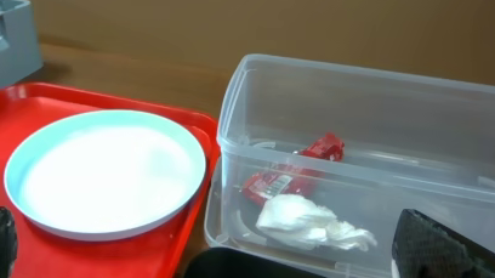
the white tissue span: 7 centimeters
